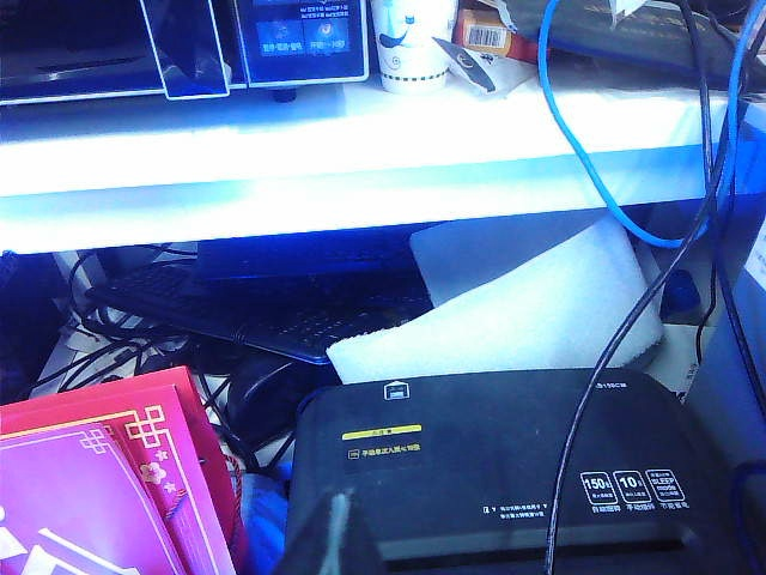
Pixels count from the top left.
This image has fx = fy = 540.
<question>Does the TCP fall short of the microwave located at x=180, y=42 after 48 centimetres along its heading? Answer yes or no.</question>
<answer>No.</answer>
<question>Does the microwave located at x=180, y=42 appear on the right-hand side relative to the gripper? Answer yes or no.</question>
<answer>No.</answer>
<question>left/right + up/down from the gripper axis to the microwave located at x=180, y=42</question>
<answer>11.4 centimetres left, 3.8 centimetres up.</answer>
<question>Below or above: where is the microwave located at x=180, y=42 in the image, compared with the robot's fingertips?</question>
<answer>Above.</answer>
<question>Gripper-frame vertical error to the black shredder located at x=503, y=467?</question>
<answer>25.3 centimetres down.</answer>
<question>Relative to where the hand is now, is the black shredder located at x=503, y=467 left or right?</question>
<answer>Right.</answer>
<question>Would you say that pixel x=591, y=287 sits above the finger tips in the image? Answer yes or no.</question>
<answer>Yes.</answer>
